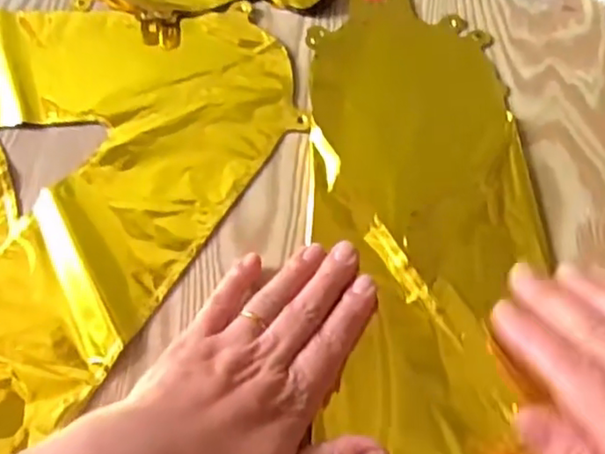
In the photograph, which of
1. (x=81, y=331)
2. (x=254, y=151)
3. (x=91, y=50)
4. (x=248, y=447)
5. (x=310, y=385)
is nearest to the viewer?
(x=248, y=447)

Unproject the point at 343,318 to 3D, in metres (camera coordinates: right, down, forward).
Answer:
(0.020, 0.045, 0.328)

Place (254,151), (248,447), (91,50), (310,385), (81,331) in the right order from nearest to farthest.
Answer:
1. (248,447)
2. (310,385)
3. (81,331)
4. (254,151)
5. (91,50)

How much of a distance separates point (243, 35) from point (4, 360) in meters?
0.259

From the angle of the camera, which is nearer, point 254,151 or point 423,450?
point 423,450

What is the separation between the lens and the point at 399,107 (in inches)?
15.99

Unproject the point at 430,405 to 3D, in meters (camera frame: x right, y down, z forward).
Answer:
(0.062, 0.086, 0.321)

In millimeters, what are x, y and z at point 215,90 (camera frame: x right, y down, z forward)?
(-58, -91, 420)

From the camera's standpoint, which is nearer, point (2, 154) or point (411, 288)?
point (411, 288)

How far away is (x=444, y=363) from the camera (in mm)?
328

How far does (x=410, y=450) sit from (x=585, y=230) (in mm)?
157

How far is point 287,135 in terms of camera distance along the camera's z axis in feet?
1.318

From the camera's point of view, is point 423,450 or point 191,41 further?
point 191,41

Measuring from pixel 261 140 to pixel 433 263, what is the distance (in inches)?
5.14

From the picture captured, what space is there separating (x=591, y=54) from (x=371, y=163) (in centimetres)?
17.4

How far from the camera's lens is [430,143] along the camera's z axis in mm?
393

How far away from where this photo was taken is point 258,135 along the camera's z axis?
15.87 inches

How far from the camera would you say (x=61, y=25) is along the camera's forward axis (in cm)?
45.5

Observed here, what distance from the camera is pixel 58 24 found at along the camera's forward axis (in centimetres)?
45.6

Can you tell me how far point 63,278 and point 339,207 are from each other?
0.522ft

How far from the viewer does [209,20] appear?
45.2cm

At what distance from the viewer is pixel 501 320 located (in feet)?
0.969

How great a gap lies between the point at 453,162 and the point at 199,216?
0.155 metres
